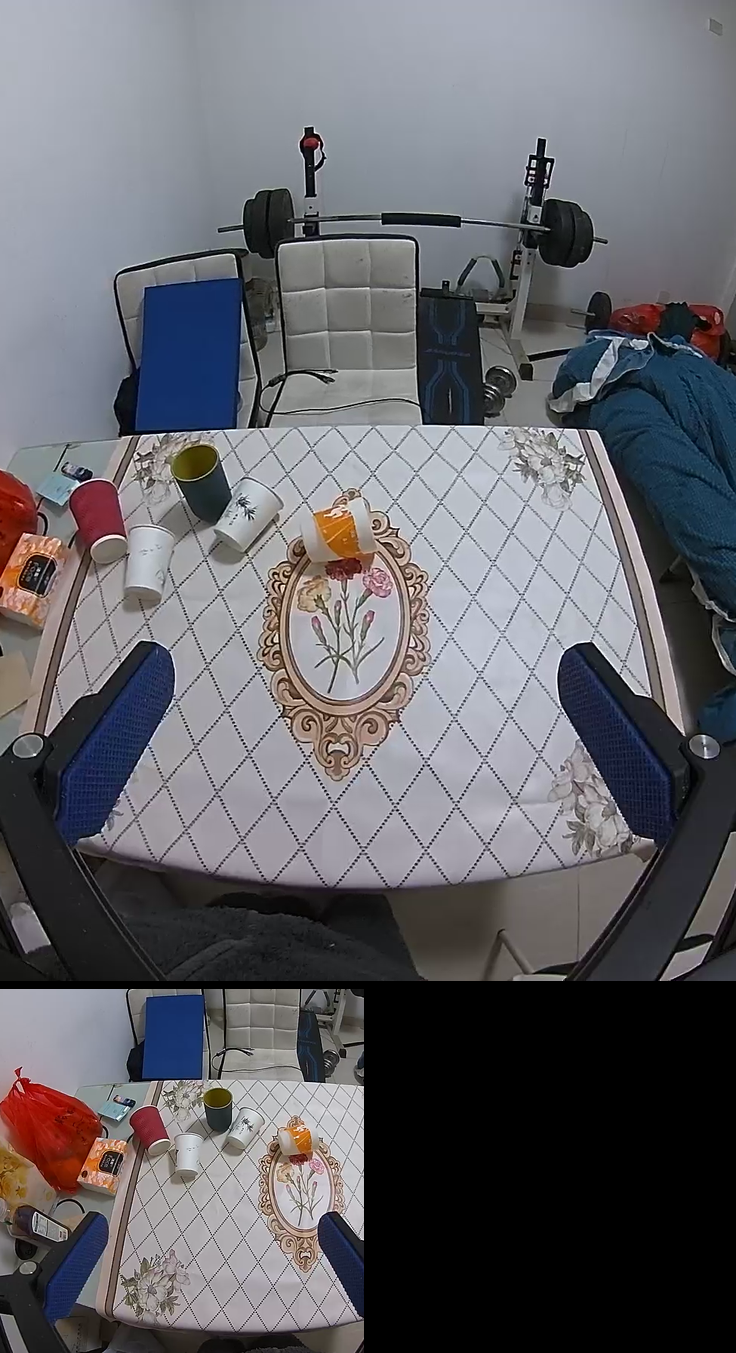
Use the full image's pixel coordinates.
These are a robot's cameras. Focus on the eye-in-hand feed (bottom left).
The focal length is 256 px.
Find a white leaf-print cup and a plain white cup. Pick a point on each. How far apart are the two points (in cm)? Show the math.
White leaf-print cup: pixel (246, 1128), depth ~ 60.6 cm
Plain white cup: pixel (187, 1153), depth ~ 57.8 cm
Gap across the image ~ 14.9 cm
Depth gap = 60.6 - 57.8 = 2.8 cm
Distance = sqrt(gap across the image**2 + depth gap**2) = sqrt(14.9**2 + 2.8**2) = 15.2 cm
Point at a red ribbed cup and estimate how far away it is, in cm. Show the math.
Location: (150, 1128)
Edges: (140, 1107), (159, 1155)
Apparent size = sqrt((159 - 140)**2 + (1155 - 1107)**2) = 52 px
True size ~ 12.9 cm
Distance = focal length * true size / apparent size = 256 * 12.9 / 52 = 63.5 cm
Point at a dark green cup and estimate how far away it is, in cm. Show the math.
Location: (217, 1108)
Edges: (217, 1087), (217, 1132)
Apparent size = 1132 - 1087 = 45 px
True size ~ 11.4 cm
Distance = focal length * true size / apparent size = 256 * 11.4 / 45 = 64.9 cm
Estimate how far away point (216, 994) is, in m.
2.00
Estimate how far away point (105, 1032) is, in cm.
97.9
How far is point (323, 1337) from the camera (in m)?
0.84
